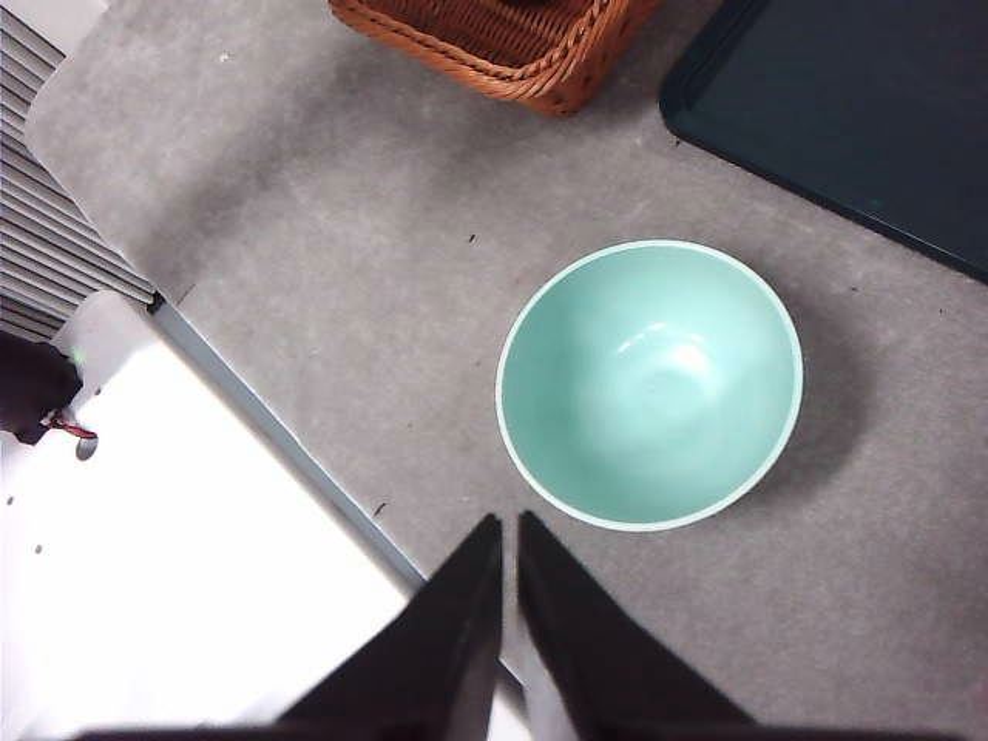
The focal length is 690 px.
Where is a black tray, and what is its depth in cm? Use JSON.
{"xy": [852, 101], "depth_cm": 33.2}
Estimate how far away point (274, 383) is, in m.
0.42
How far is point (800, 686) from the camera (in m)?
0.27
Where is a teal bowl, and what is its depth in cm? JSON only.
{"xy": [650, 369], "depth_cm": 32.9}
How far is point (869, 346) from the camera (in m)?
0.30
